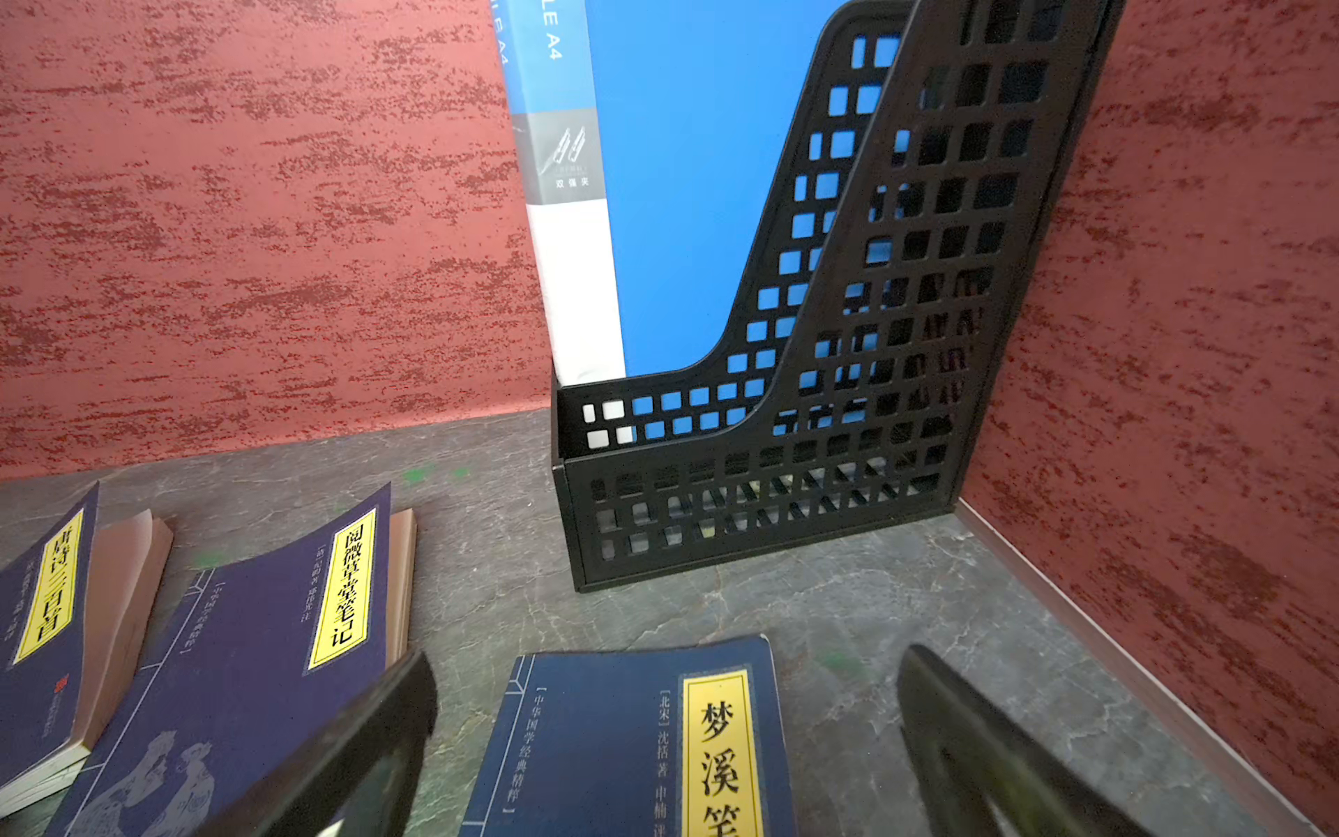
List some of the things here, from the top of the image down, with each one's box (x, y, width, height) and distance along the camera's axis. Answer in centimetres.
black plastic file holder: [552, 0, 571, 591], 26.2 cm
dark blue book: [47, 485, 344, 352], 25.3 cm
dark blue book: [459, 636, 337, 201], 20.1 cm

